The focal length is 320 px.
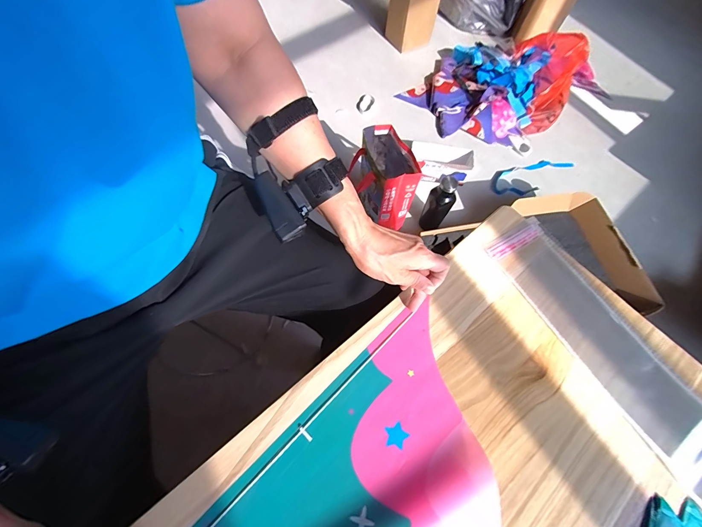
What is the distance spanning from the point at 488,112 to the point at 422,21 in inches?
19.74

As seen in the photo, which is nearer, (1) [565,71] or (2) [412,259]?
(2) [412,259]

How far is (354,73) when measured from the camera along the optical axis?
1.370m

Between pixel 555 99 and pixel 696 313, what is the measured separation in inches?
34.31

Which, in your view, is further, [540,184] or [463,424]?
[540,184]

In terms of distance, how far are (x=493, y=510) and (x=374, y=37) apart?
5.830 feet

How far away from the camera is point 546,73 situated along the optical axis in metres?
1.279

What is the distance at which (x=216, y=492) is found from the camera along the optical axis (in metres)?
0.323

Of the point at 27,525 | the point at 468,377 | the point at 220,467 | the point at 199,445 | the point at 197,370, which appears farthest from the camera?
the point at 197,370

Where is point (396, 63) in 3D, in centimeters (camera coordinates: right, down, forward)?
(20.8, -91.5, 145.2)

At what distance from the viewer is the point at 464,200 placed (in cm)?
113.6

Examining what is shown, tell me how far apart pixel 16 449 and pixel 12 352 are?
4.87 inches

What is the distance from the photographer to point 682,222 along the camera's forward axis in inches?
43.93

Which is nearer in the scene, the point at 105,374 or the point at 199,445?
the point at 105,374

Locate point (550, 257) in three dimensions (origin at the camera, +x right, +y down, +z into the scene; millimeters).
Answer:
(290, -9, 460)

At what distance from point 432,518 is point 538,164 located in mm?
1249

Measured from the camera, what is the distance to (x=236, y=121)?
31.1 centimetres

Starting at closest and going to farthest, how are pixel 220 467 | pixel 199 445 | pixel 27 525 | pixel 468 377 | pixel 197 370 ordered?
pixel 27 525, pixel 220 467, pixel 468 377, pixel 199 445, pixel 197 370

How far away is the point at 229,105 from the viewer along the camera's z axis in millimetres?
297

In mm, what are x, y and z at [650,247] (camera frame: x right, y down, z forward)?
(1049, -55, 1111)

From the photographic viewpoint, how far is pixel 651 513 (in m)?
0.332

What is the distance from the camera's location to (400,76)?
1408 millimetres

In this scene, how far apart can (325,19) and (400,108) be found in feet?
2.361
